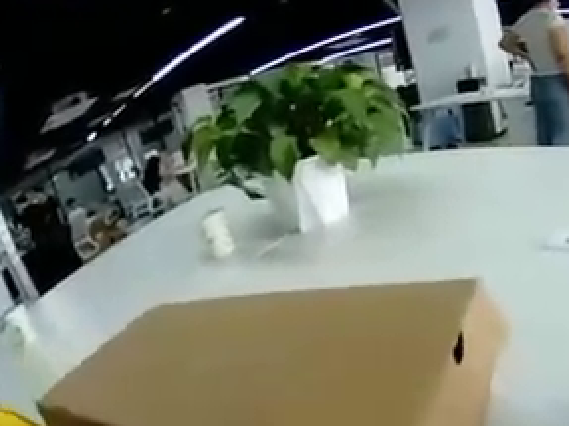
In this image, the depth of the surface at x=421, y=62 is roughly 5.3 meters.
The vector from the surface at x=562, y=409 to the surface at x=458, y=121 has a length of 4.5 meters.
Between the surface at x=443, y=260 and the surface at x=421, y=62, the distance is 5.6 meters.
The distance separating the surface at x=127, y=197 and the surface at x=367, y=36 is roughly 4.2 meters.
Given the surface at x=443, y=260 and the surface at x=562, y=409, the farther one from the lens is the surface at x=443, y=260.
